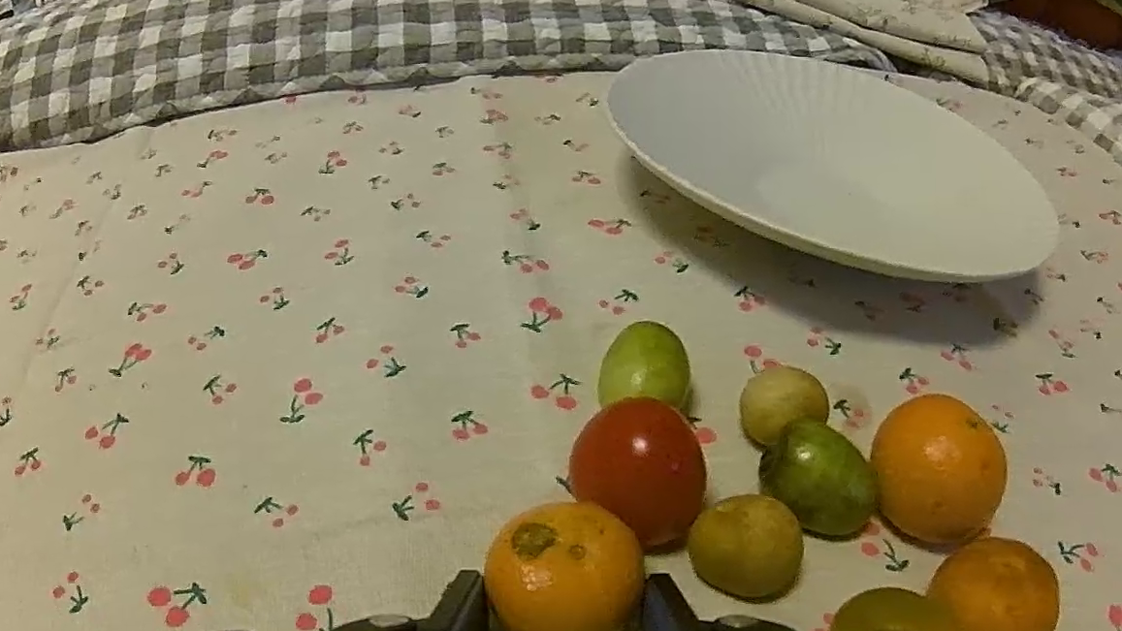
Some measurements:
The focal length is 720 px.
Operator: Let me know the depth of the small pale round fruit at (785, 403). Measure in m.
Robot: ~0.202 m
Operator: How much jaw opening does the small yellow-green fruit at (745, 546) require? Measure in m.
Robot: ~0.029 m
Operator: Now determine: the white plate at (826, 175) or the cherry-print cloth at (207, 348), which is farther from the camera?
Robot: the white plate
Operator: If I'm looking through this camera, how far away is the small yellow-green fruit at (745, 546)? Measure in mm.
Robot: ~170 mm
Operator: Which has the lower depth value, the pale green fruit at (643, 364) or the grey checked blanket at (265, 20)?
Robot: the pale green fruit
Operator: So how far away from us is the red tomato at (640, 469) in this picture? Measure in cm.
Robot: ~17.3 cm
